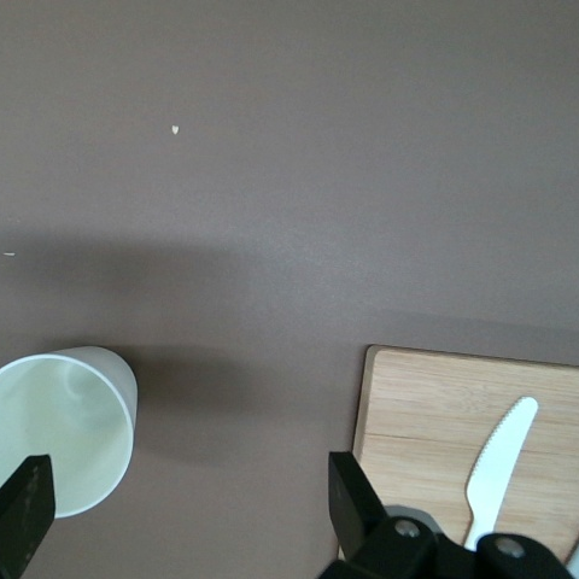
(1) Compute the x-y correction (gripper frame, no approach) needed to point the gripper at the white plastic knife.
Solution: That's 18.0 cm right and 5.9 cm down.
(2) Quick check: fingertips to the white plastic knife, along the approach axis, how far?
Solution: About 11.0 cm.
